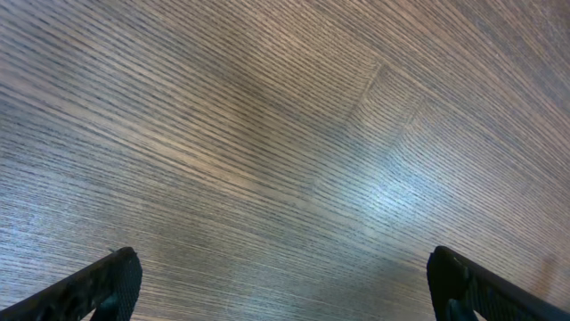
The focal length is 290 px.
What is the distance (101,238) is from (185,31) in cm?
10.7

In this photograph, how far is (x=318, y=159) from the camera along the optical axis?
0.539ft

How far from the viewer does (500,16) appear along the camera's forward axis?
17.3 cm

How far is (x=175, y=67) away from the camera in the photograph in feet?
0.43

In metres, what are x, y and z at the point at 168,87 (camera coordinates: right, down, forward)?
(-0.054, -0.033, 0.131)

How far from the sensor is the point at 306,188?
16.7 centimetres

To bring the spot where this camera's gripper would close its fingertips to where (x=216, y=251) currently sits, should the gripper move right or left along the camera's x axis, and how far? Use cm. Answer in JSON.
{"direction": "left", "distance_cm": 3.8}

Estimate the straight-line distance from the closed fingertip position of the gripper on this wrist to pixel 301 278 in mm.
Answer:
99

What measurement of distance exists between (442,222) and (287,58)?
0.527ft

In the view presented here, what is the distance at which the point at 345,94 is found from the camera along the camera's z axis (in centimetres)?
15.8

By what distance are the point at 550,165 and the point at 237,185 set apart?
245mm

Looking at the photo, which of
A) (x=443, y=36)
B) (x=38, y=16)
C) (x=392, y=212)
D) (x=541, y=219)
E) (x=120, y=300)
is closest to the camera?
(x=120, y=300)

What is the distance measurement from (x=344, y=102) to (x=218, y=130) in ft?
0.23

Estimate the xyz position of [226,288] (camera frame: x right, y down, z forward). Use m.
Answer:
(-0.035, 0.075, 0.170)

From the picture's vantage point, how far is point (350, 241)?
0.19 m

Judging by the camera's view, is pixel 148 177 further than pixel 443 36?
No

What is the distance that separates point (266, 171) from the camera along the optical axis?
0.516ft

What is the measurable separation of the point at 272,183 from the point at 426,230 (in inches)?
4.80

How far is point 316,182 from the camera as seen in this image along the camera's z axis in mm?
168

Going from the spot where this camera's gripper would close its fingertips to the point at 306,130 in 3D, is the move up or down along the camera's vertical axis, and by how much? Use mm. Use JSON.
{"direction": "up", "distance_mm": 50}

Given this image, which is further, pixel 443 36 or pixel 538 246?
pixel 538 246

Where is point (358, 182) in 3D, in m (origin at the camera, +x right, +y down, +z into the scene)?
(0.044, 0.013, 0.176)

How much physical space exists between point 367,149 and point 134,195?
0.13 m

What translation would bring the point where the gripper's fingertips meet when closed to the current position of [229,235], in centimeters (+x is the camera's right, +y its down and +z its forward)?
(-3.1, 0.8, 6.6)

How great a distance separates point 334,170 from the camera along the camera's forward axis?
16.9cm

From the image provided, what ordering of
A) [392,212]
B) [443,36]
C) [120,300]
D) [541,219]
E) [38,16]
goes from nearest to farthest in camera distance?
[120,300] < [38,16] < [443,36] < [392,212] < [541,219]
